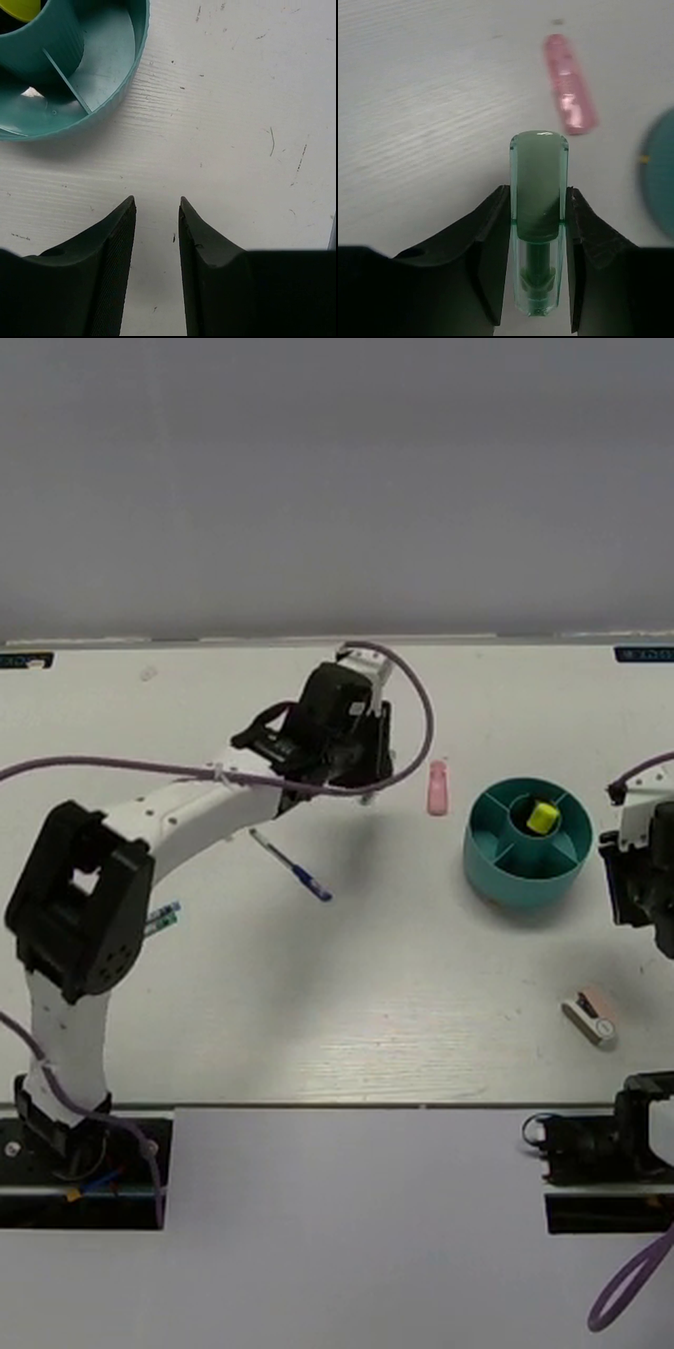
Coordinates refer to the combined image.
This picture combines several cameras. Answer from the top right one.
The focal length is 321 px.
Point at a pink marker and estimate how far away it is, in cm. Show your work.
Location: (569, 95)
Endpoints: (551, 34), (584, 134)
Size in pixels = sqrt((584 - 551)^2 + (134 - 34)^2) = 105 px
Real size: about 9.0 cm
Depth = focal length * real size / size in pixels = 321 * 9.0 / 105 = 27.5 cm
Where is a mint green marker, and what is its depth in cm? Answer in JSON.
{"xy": [538, 163], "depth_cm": 14.0}
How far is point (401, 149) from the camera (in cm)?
24.2
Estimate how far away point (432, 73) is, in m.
0.248
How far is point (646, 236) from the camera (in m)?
0.298
